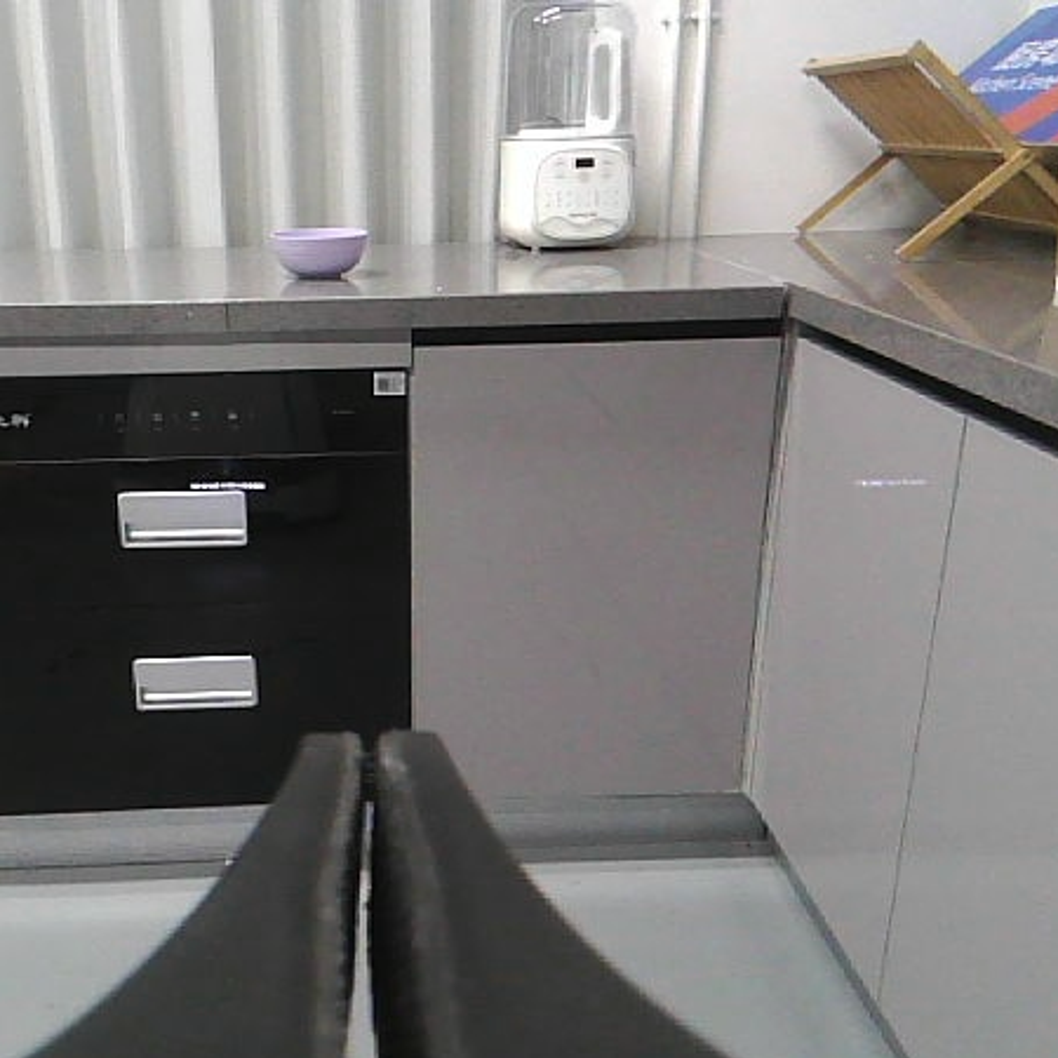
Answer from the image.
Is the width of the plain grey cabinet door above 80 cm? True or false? false
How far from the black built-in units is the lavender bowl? 59 cm
